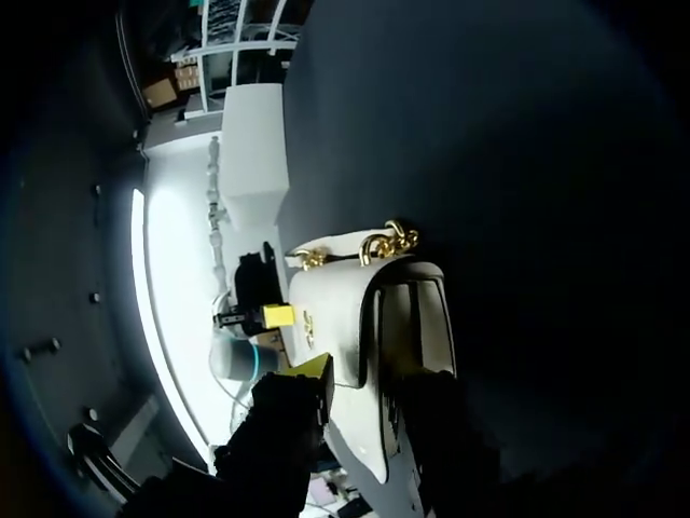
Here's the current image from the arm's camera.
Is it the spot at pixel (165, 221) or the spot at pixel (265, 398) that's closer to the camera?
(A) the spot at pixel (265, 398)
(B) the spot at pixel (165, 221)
A

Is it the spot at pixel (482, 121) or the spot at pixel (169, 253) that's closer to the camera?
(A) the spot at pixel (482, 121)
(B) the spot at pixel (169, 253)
A

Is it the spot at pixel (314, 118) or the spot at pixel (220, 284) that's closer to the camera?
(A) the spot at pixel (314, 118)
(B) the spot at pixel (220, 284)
A

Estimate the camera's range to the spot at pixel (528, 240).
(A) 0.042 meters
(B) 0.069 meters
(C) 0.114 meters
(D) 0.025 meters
B

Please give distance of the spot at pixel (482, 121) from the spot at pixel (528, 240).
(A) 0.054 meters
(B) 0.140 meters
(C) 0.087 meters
A

